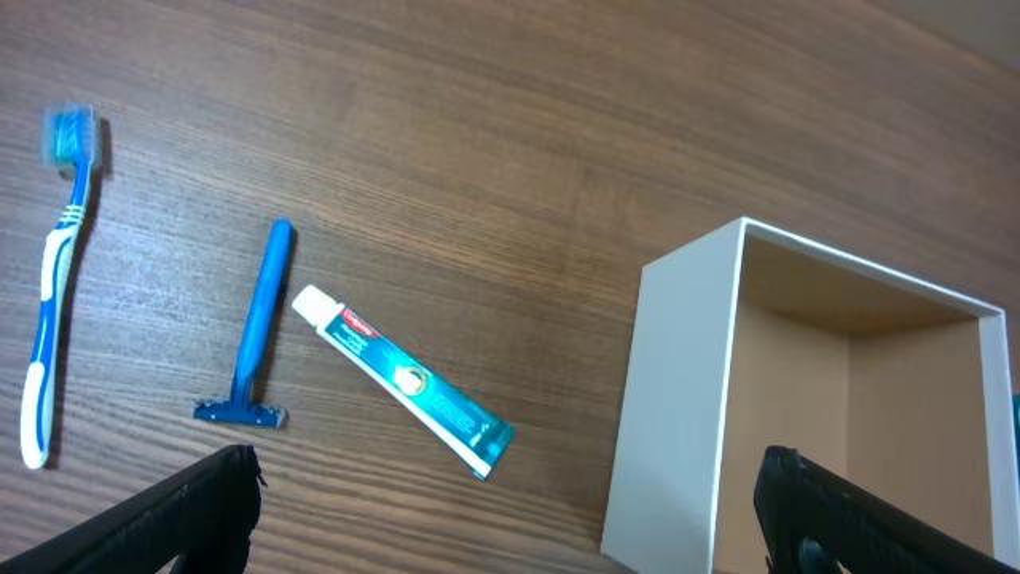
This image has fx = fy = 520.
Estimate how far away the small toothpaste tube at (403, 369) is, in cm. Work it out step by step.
Real size ≈ 14.3 cm
Edges: (310, 286), (500, 456)
Size in pixels = sqrt((500 - 310)^2 + (456 - 286)^2) = 255 px
Depth = focal length * real size / size in pixels = 520 * 14.3 / 255 = 29.2 cm
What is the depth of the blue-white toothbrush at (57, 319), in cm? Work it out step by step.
Real size ≈ 18.5 cm
Edges: (47, 458), (75, 103)
Size in pixels = sqrt((75 - 47)^2 + (458 - 103)^2) = 356 px
Depth = focal length * real size / size in pixels = 520 * 18.5 / 356 = 27.0 cm
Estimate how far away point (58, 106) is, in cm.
28.4
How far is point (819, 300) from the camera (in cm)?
34.2
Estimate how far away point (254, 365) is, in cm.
26.8
